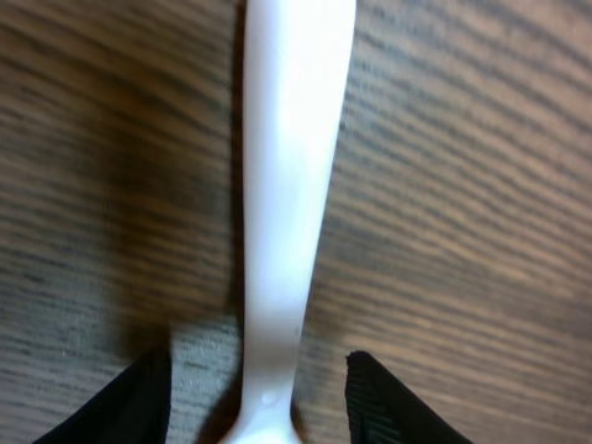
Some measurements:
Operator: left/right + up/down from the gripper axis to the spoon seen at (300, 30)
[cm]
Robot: 1 cm right and 7 cm up
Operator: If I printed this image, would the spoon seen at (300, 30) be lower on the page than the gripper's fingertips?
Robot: No
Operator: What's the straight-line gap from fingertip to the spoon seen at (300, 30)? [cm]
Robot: Roughly 7 cm
